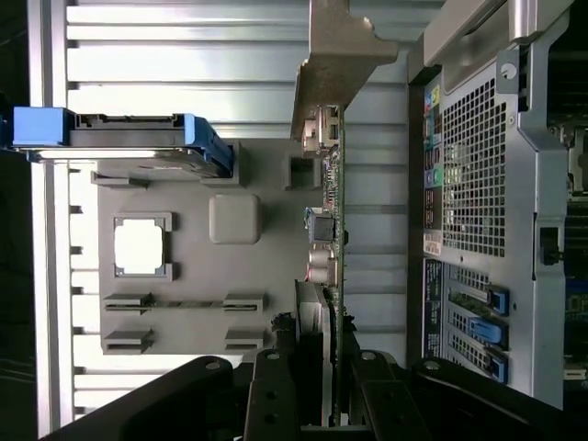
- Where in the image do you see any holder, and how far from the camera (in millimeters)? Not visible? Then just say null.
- x=235, y=294, 344 millimetres
